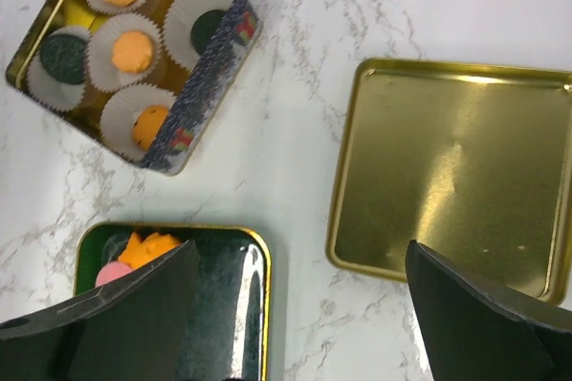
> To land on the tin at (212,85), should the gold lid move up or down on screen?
up
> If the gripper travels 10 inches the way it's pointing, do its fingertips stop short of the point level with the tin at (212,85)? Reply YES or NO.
NO.
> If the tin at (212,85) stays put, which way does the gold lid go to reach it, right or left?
left
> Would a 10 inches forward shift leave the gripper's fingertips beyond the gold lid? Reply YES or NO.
YES.
